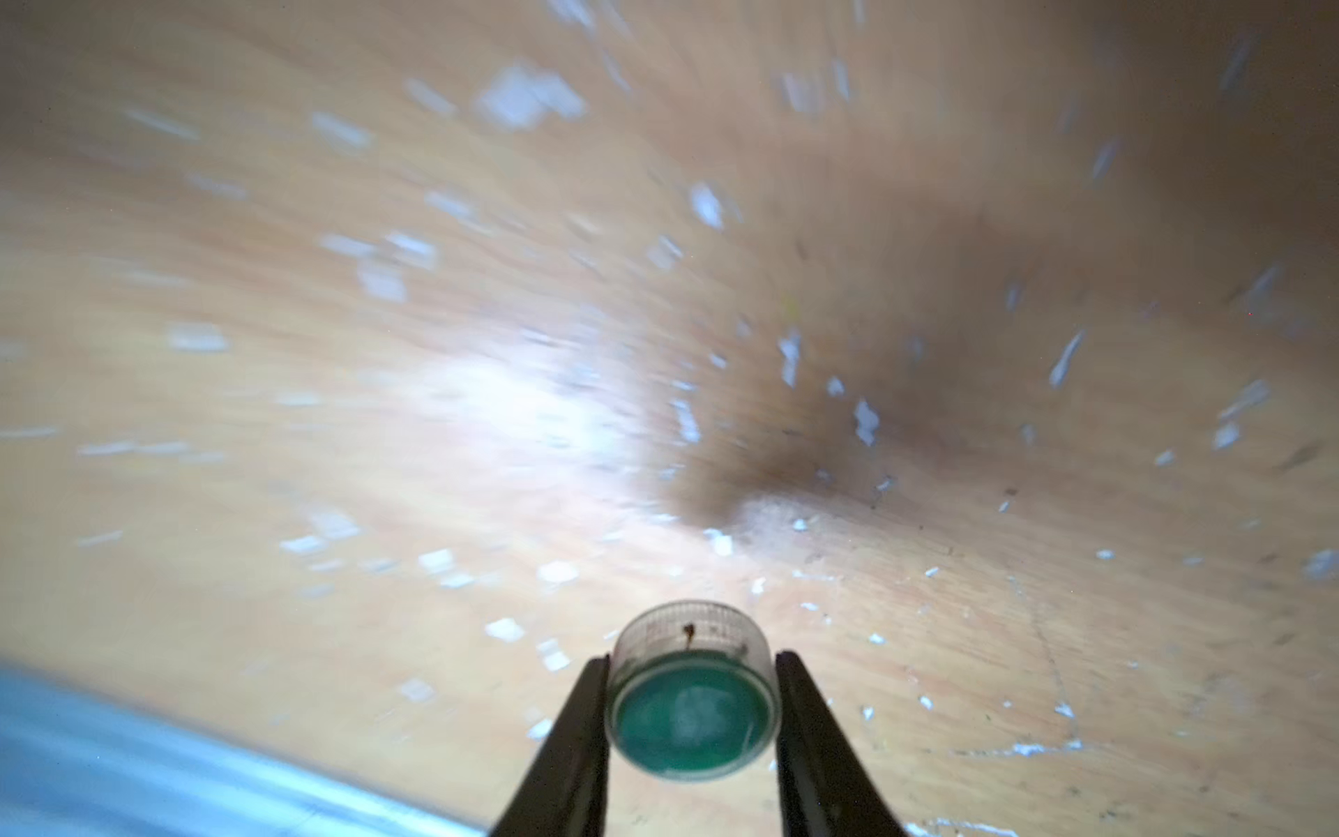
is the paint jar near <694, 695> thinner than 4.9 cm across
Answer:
yes
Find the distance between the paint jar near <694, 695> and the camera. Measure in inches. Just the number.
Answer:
3.0
